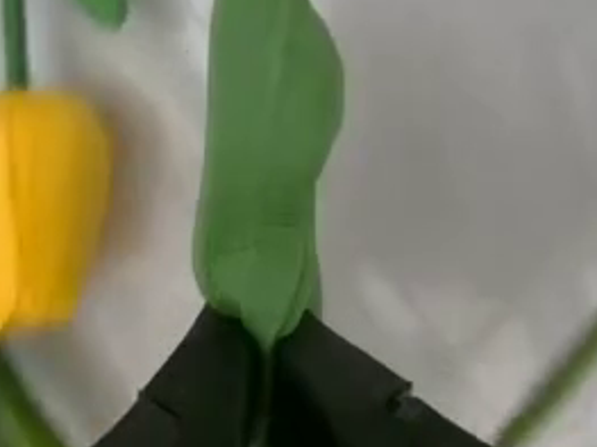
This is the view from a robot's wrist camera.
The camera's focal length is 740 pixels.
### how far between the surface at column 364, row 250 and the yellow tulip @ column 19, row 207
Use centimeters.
About 7 centimeters apart.

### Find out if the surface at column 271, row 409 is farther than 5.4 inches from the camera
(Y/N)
N.

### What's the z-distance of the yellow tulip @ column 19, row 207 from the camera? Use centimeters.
It's about 13 centimeters away.

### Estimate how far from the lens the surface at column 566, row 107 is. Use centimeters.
Roughly 13 centimeters.

